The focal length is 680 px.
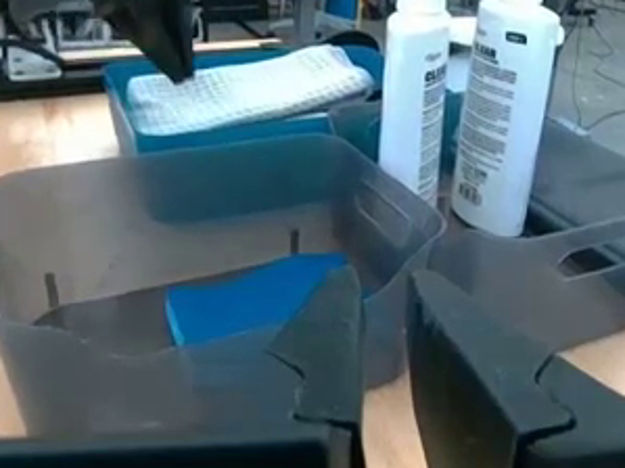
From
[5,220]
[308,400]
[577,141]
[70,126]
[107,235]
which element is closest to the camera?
[308,400]

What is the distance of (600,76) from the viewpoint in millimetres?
3908

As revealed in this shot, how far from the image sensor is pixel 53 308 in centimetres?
37.5

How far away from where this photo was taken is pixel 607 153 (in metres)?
0.40

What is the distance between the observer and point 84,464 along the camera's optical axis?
0.119 ft

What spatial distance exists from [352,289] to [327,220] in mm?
321

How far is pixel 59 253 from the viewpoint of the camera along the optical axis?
36.5 cm

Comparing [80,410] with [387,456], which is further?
[387,456]

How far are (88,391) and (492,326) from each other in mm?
207

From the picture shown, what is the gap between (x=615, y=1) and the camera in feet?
18.08

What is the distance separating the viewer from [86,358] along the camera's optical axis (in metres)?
0.24

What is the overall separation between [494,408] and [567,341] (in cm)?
31.5

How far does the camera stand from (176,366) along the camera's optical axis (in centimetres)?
26.7

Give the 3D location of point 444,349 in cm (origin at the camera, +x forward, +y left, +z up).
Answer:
(8.0, -1.6, -1.3)

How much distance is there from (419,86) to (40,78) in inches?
18.56

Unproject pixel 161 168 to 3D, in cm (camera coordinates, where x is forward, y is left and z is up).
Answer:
(37.1, 8.2, 3.7)

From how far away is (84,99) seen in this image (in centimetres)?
69.2

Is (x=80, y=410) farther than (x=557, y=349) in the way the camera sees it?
No

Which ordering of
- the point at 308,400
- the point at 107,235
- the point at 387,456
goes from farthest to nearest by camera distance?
the point at 107,235
the point at 387,456
the point at 308,400

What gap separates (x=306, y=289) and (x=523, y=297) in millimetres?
112

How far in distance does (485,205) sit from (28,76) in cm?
49.1

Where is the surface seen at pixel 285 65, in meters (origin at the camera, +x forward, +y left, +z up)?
(0.564, 0.023, 0.143)

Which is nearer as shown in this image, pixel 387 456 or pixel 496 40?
pixel 387 456
